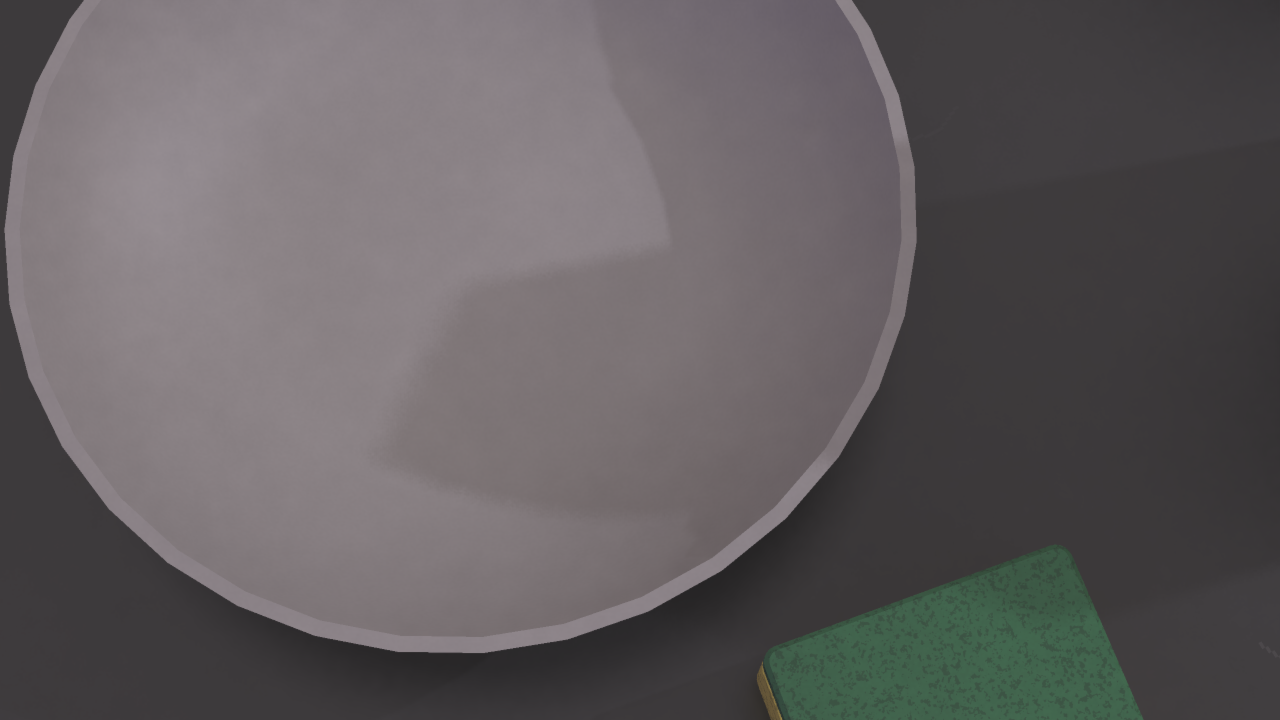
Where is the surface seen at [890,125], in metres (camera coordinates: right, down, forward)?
(0.051, -0.047, 0.383)

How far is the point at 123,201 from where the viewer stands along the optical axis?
40.0 cm

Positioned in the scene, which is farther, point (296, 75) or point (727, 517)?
point (296, 75)

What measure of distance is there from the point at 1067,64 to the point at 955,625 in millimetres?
140

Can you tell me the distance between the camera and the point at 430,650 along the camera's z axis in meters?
0.35

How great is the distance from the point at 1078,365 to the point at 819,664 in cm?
9.5

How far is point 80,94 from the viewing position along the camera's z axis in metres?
0.39

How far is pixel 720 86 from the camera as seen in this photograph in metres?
0.41

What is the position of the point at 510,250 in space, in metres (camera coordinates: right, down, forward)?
(-0.028, -0.024, 0.413)

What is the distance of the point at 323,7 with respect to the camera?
42.0 centimetres

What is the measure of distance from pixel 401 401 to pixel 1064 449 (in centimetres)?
14.2

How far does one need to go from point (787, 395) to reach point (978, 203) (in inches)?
2.77

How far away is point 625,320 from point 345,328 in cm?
6.0

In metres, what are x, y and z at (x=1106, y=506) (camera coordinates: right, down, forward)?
(0.099, 0.031, 0.400)

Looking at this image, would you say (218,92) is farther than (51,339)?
Yes

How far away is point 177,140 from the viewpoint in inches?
16.11

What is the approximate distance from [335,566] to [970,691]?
126 millimetres

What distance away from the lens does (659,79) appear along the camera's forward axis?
1.380ft

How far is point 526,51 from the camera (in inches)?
16.78

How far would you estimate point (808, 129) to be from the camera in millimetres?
403

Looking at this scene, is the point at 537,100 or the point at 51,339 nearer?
the point at 51,339
